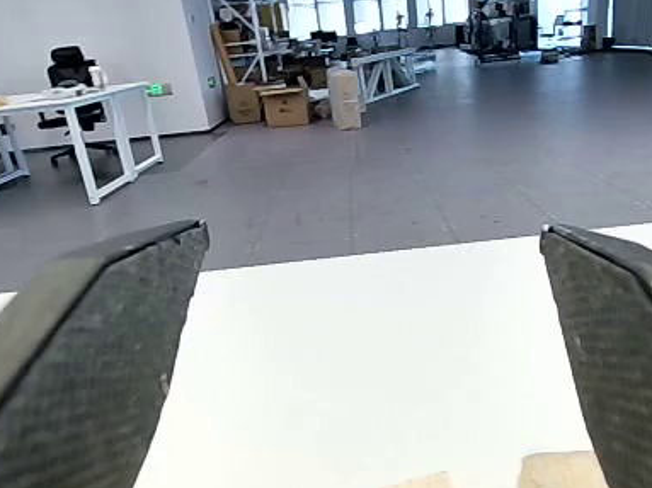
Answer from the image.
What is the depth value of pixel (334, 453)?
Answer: Close to 0.304 metres.
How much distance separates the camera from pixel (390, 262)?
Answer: I'd say 0.514 metres.
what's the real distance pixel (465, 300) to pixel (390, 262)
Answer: About 0.104 metres.
